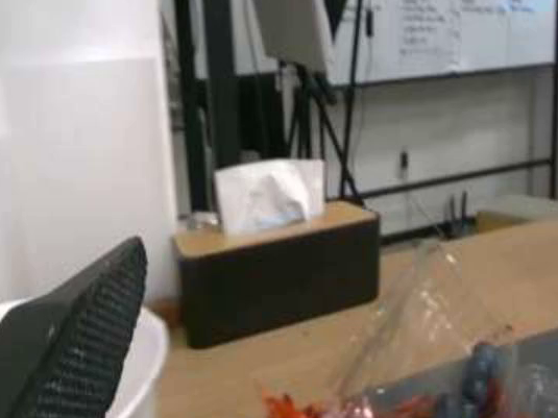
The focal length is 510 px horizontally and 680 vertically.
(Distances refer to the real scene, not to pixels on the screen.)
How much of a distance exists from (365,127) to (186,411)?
2.41m

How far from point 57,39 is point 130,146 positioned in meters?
0.12

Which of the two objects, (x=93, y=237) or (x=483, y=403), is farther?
(x=93, y=237)

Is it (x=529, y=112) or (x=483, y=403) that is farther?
(x=529, y=112)

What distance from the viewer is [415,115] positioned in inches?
111.37

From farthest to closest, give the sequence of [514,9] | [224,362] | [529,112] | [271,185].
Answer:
1. [529,112]
2. [514,9]
3. [271,185]
4. [224,362]

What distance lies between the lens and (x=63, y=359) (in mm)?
87

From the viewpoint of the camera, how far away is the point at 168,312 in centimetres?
59.1

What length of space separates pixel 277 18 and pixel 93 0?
0.84m

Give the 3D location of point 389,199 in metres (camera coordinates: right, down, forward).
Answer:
(0.635, -0.041, 2.888)

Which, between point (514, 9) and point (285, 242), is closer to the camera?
point (285, 242)

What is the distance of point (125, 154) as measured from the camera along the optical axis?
0.55 metres

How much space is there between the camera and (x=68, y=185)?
54.4 cm

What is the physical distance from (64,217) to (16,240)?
0.07 m

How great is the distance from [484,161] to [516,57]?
51.4 cm

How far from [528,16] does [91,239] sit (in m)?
2.79

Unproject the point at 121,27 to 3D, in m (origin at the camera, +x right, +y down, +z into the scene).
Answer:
(-0.176, -0.153, 0.576)

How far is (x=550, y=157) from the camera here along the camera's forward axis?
3026 millimetres

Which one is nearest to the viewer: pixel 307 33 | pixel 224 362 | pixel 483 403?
pixel 483 403

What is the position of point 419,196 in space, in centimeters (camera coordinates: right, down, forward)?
(82.7, -5.5, 294.0)

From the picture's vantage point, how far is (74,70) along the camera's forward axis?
20.31 inches

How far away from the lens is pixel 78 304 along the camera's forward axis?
0.311ft

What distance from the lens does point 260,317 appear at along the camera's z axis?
54.9 cm
